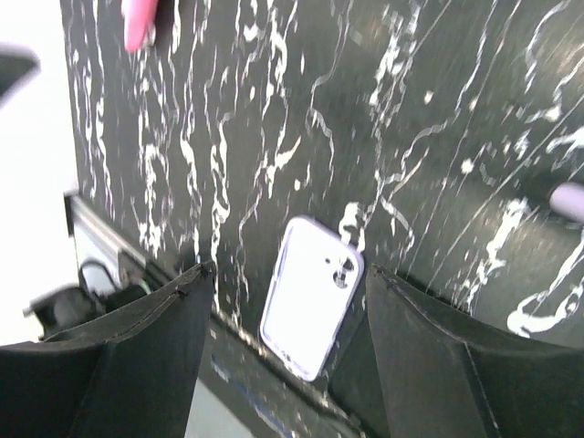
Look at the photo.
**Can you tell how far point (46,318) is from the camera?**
42.8 centimeters

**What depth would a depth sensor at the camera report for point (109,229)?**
59.5 centimeters

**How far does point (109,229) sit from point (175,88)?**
31.9 centimeters

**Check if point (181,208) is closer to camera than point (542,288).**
No

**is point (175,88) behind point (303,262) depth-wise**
Yes

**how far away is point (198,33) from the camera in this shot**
33.7 centimeters

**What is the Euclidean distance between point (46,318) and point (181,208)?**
21.1 centimeters

